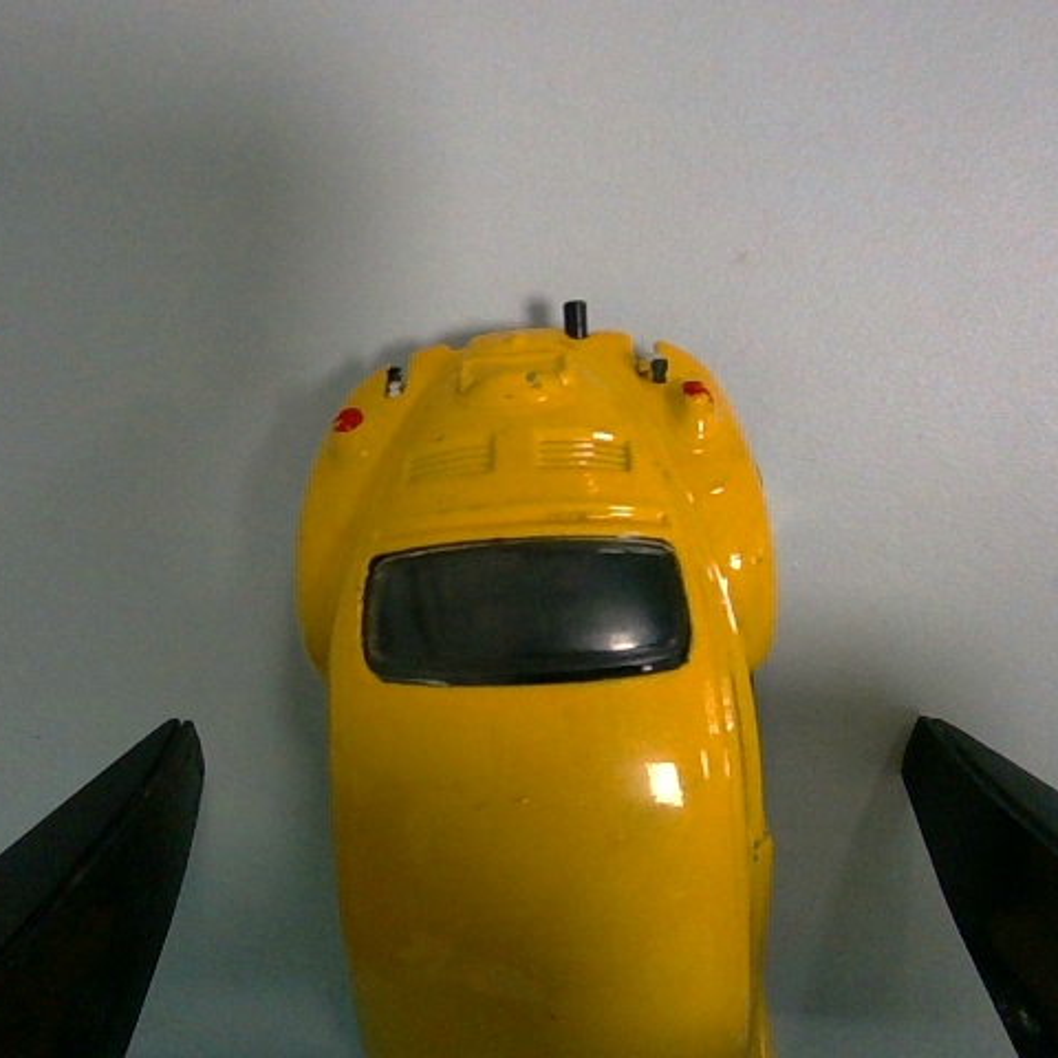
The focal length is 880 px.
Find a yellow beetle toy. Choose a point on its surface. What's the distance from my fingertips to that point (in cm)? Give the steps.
Where the fingertips would meet: at (539, 727), depth ≈ 10.2 cm
Yellow beetle toy: at (541, 752), depth ≈ 7.0 cm
Forward = object depth - fingertip depth = 7.0 - 10.2 = -3.2 cm
Right of the fingertips ≈ -0.3 cm
Down from the fingertips ≈ -0.5 cm
Straight-line distance = sqrt(forward^2 + right^2 + down^2) = sqrt((-3.2)^2 + (-0.3)^2 + (-0.5)^2) = 3.3 cm
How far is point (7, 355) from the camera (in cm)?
10.5
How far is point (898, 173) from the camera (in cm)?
9.0
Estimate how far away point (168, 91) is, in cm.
9.6
